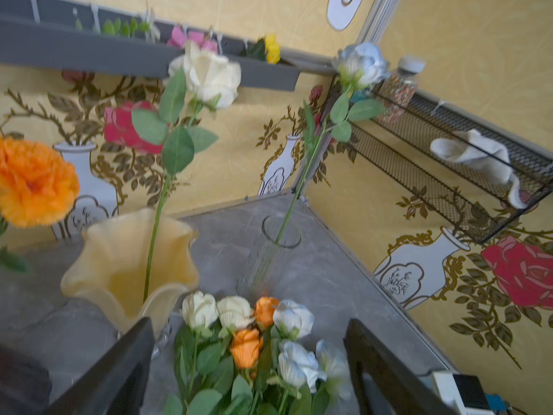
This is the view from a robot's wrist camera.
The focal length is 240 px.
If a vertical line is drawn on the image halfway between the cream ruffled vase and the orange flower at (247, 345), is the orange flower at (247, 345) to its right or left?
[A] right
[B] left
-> A
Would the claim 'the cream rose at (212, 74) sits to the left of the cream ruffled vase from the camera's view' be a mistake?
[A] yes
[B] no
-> A
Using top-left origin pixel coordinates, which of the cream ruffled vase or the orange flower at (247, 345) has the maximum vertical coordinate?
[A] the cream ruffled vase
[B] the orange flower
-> B
